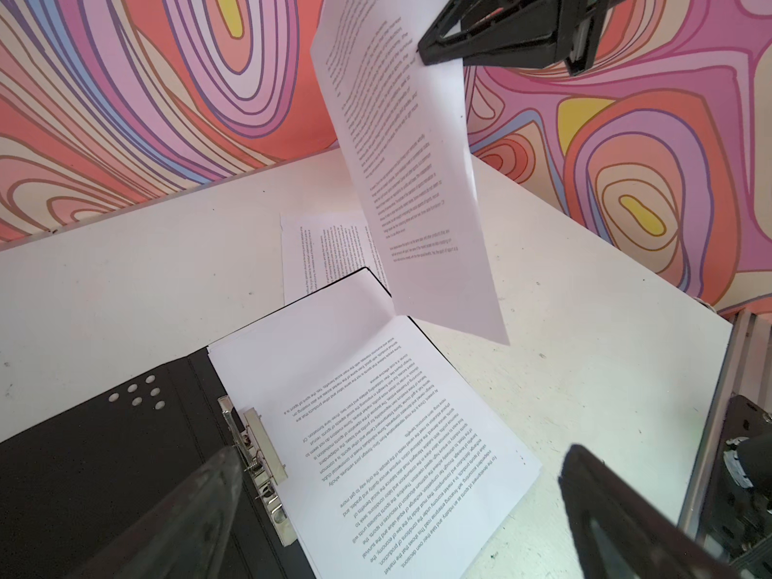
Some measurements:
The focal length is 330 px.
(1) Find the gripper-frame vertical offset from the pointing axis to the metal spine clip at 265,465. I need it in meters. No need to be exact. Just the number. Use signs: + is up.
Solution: -0.18
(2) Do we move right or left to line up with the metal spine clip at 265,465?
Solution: left
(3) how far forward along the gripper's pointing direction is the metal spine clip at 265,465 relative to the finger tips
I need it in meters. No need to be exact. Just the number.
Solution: 0.13
